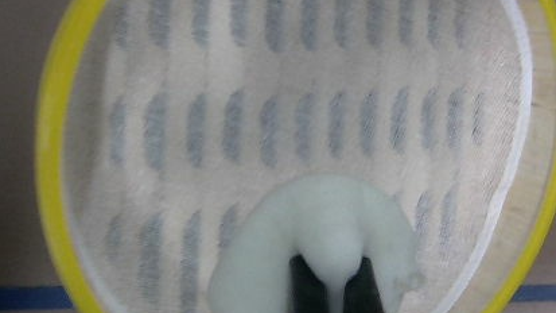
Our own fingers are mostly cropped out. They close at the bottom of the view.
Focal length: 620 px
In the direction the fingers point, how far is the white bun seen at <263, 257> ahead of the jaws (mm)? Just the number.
20
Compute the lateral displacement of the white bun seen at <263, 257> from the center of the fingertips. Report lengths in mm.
18 to the left
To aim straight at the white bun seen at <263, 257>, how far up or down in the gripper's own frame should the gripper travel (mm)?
3 up
